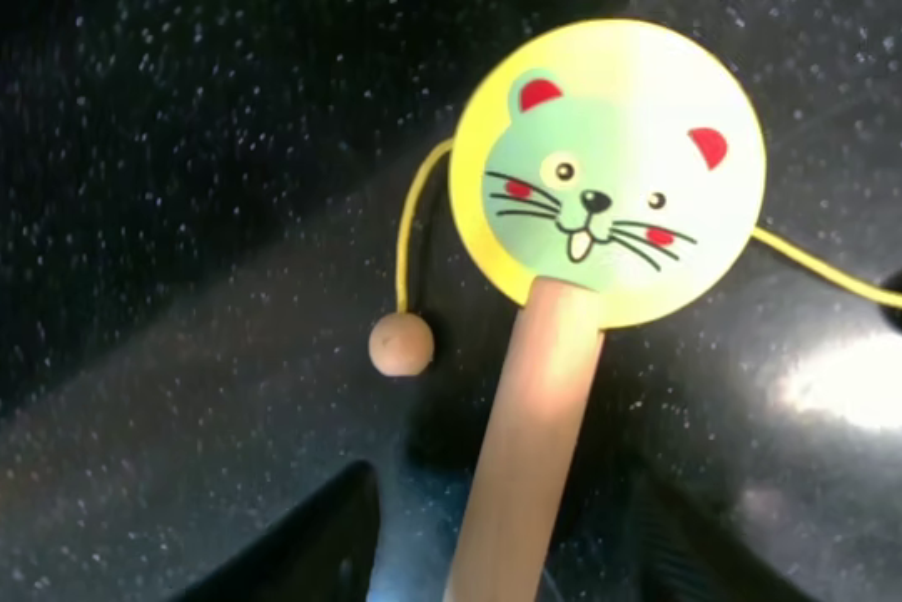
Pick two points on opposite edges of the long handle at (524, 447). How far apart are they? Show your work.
True size ≈ 1.4 cm
Edge pixels: (485, 437), (569, 459)
Apparent size = √((569 - 485)² + (459 - 437)²) = 87 px
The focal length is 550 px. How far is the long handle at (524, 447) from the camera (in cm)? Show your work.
Distance = focal length × true size / apparent size = 550 × 1.4 / 87 = 8.9 cm
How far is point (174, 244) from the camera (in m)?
0.112
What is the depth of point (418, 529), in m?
0.107
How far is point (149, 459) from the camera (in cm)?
11.6
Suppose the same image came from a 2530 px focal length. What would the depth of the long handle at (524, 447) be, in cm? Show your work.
Distance = focal length × true size / apparent size = 2530 × 1.4 / 87 = 40.7 cm
